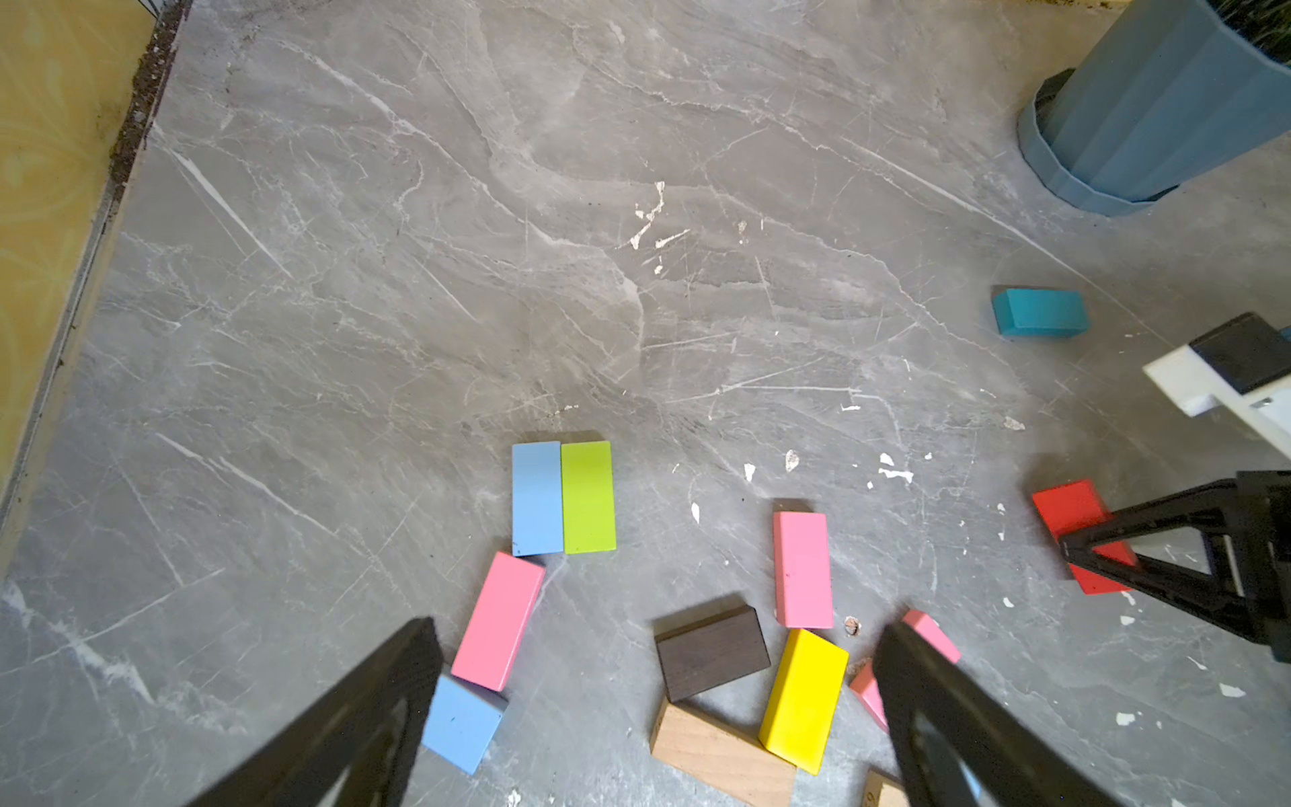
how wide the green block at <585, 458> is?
About 30 mm
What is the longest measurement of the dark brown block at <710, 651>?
About 59 mm
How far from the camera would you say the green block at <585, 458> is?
About 273 mm
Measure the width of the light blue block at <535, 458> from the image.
About 28 mm
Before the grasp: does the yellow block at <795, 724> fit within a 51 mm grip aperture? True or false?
True
